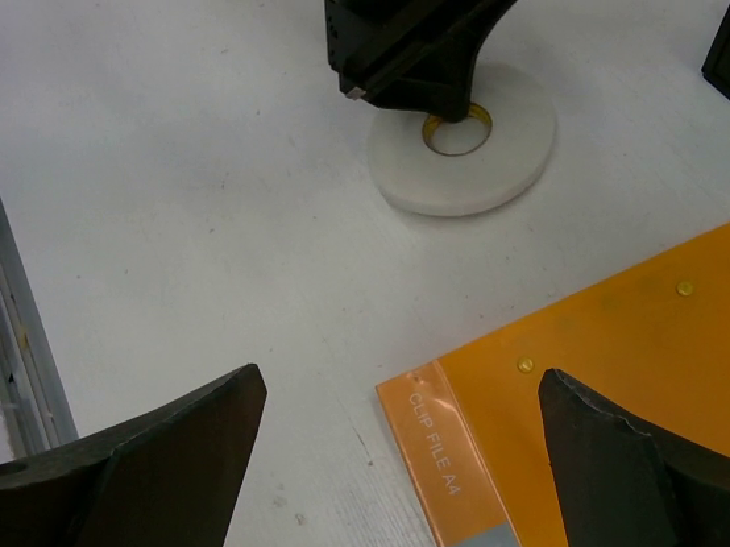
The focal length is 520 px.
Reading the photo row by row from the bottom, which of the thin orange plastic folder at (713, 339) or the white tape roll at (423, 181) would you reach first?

the thin orange plastic folder

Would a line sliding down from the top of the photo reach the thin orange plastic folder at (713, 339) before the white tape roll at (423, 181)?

no

